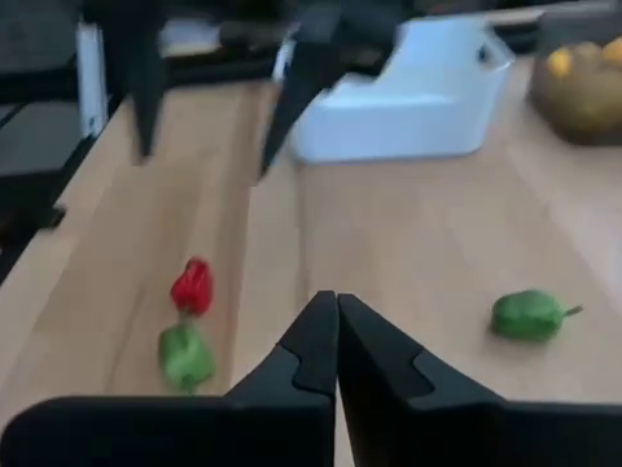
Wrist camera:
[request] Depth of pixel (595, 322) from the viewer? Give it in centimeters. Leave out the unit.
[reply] 25
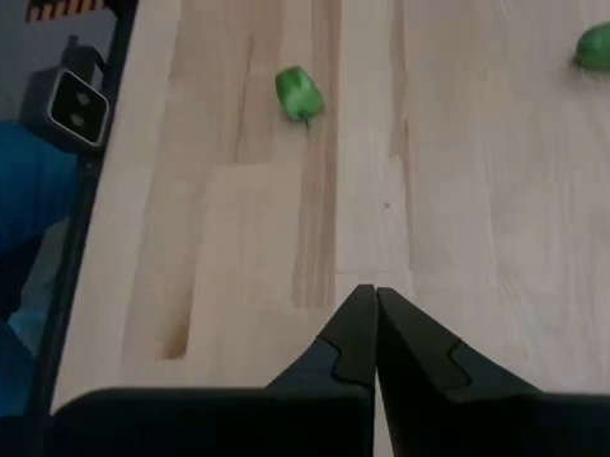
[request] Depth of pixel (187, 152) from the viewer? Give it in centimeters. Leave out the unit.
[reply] 31
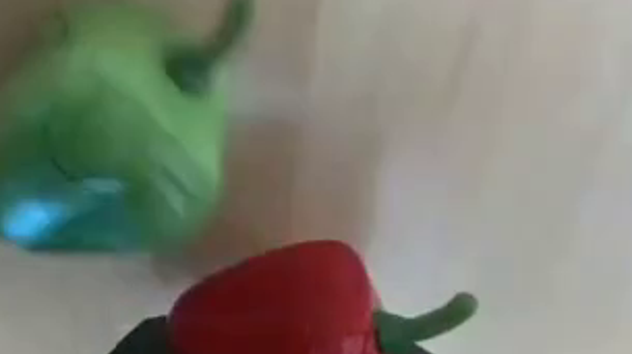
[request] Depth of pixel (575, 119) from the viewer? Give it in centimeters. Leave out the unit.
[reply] 11
